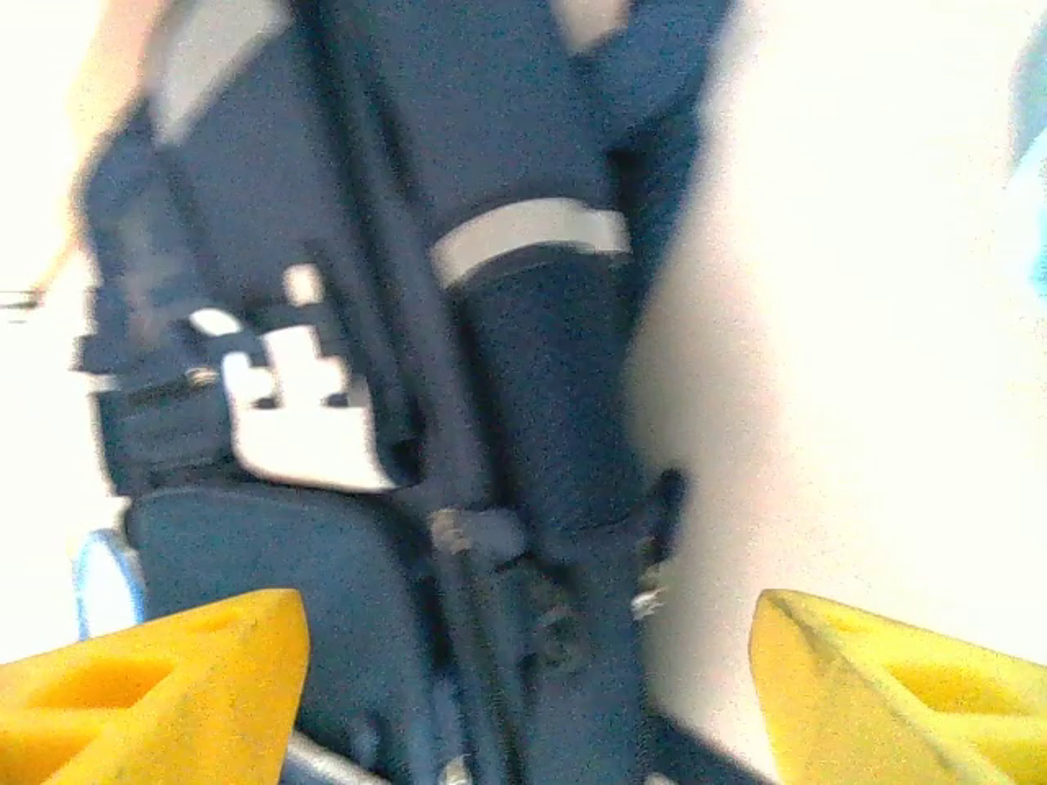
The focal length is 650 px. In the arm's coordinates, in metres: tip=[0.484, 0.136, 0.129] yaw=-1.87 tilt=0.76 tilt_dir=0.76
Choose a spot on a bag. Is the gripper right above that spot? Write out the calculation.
Bag: pixel (509, 376)
Where the gripper would land: (784, 474)
Error right in the image ~ -0.050 m
Error up in the image ~ 0.029 m
Image right, in the arm's axes = (cos(yaw), sin(yaw)) = (cos(-1.87), sin(-1.87)) = (-0.295, -0.956)
Image up, in the arm's axes = (-sin(yaw), cos(yaw)) = (0.956, -0.295)
Move = error right * image right + error up * image up = -0.050 * (-0.295, -0.956) + 0.029 * (0.956, -0.295) = (0.042, 0.039) m
New position = tip + move = (0.484, 0.136) + (0.042, 0.039) = (0.526, 0.175) m
Distance to move = sqrt(0.042**2 + 0.039**2) = 0.057 m
Lined up (within 0.02 m)? 0.057 >= 0.02, so no
